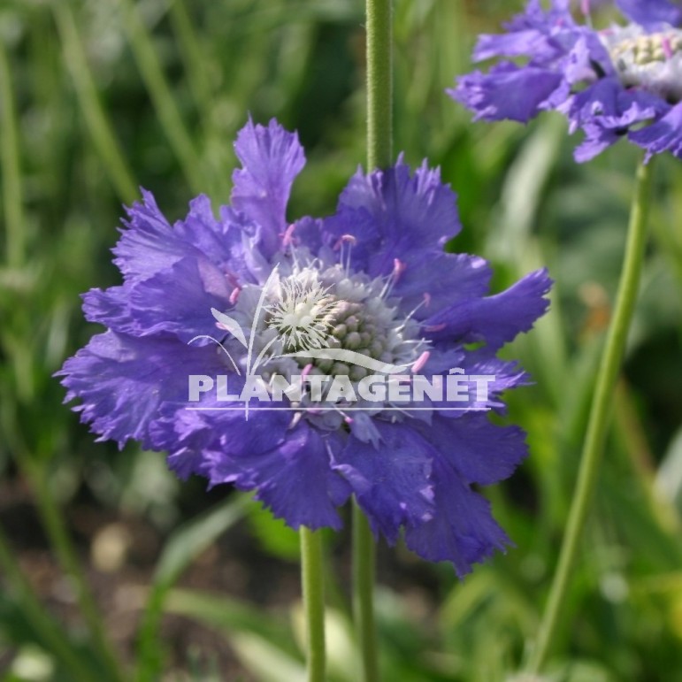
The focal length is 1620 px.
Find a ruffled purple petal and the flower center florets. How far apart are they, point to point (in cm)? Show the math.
Ruffled purple petal: at (132, 382), depth ~ 22.5 cm
Flower center florets: at (340, 320), depth ~ 24.2 cm
Difference in the image plane ~ 3.0 cm
Depth difference = 24.2 - 22.5 = 1.7 cm
Total distance = sqrt(difference in the image plane**2 + depth difference**2) = sqrt(3.0**2 + 1.7**2) = 3.4 cm
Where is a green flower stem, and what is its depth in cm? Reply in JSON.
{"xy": [599, 415], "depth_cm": 26.9}
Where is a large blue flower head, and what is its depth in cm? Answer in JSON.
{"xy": [318, 333], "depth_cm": 23.9}
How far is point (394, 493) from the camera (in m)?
0.218
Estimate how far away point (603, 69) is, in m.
0.264
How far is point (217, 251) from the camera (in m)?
0.236
